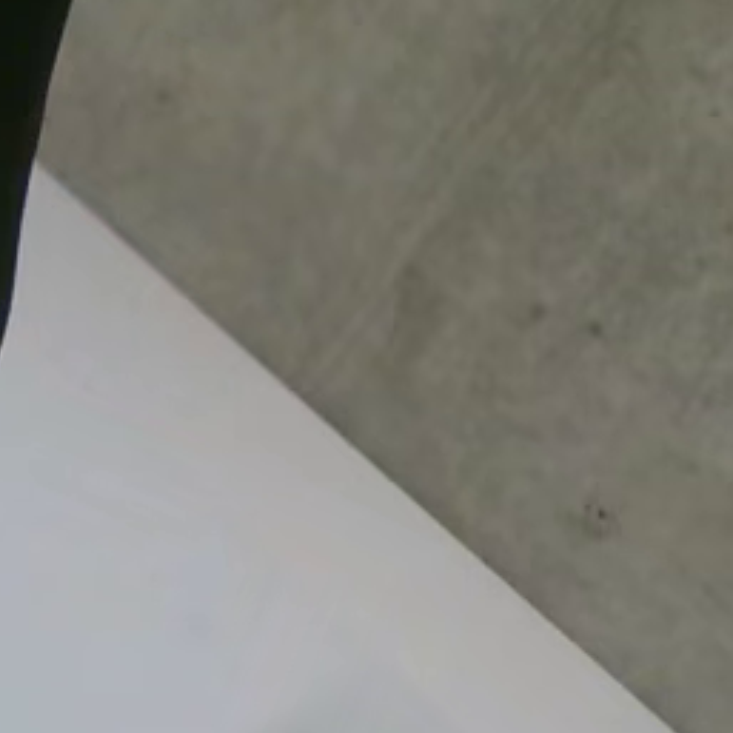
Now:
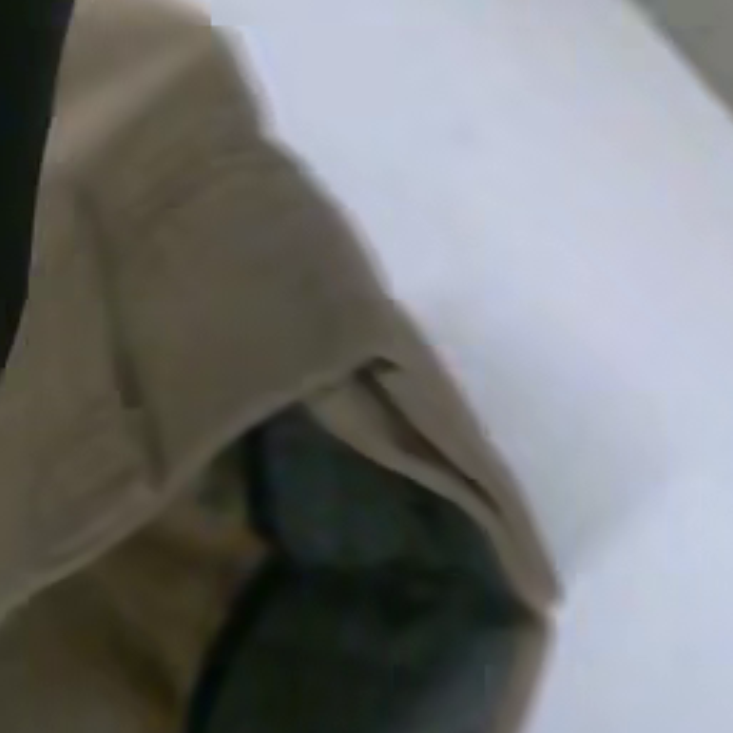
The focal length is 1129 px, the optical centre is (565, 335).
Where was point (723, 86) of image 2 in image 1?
[436, 507]
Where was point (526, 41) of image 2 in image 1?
[253, 509]
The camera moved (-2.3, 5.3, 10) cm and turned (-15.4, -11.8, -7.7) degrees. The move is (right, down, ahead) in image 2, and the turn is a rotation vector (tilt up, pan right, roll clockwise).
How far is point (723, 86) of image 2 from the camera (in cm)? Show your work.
Same point in image 1: (436, 507)
Lens distortion: small
Corrected for the turn = (436, 507) rotated by (15.4, 11.8, 7.7) degrees = (669, 198)
Shift in y = 198 − 86 = 112 px
Pixels from centre = 198 − 335 = -137 px
Depth = (focal length × move down − pixels from centre × move ahead) ÷ shift = (1129 × 5.3 − (-137) × 10) ÷ 112 = (5983.7 − (-1370)) ÷ 112 = 7353.7 ÷ 112 = 65.7 cm
